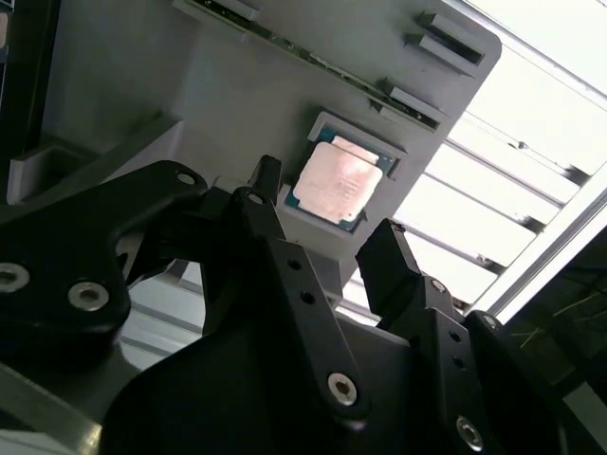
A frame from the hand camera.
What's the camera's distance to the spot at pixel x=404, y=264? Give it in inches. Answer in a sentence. Along the camera's viewing axis, the spot at pixel x=404, y=264 is 5.1 in out.
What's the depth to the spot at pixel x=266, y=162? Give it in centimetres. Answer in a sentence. Measured from the camera, the spot at pixel x=266, y=162 is 13.9 cm away.
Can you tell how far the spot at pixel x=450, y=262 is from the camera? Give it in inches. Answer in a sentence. Measured from the camera, the spot at pixel x=450, y=262 is 10.7 in away.
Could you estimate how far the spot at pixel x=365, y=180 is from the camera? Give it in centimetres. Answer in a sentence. The estimated depth of the spot at pixel x=365, y=180 from the camera is 21.8 cm.
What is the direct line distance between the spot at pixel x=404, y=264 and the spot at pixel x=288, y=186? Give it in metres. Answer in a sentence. The spot at pixel x=404, y=264 and the spot at pixel x=288, y=186 sit about 0.110 m from each other.
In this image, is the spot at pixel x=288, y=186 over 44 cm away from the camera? No
